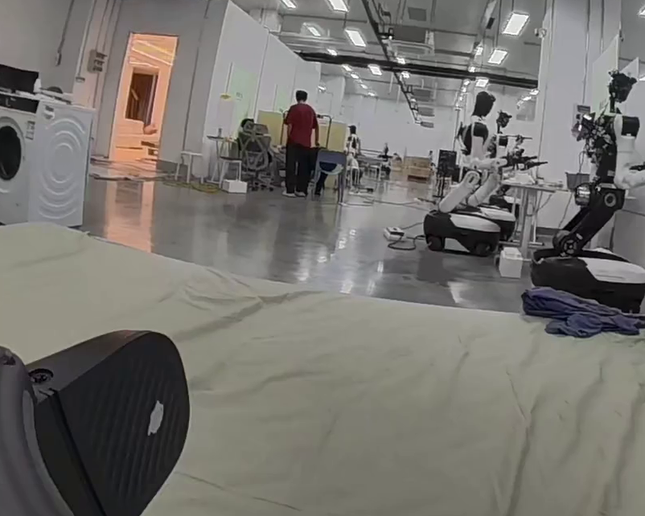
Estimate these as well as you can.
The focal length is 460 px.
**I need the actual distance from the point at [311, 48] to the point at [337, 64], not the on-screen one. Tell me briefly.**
0.78 meters or so.

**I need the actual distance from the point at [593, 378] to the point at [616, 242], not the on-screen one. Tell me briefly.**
4.02 meters or so.

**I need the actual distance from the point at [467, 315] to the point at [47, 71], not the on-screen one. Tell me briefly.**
8.28 meters or so.

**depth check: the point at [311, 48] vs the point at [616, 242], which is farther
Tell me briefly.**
The point at [311, 48] is the more distant one.

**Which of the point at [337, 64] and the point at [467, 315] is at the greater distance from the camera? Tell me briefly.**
The point at [337, 64].

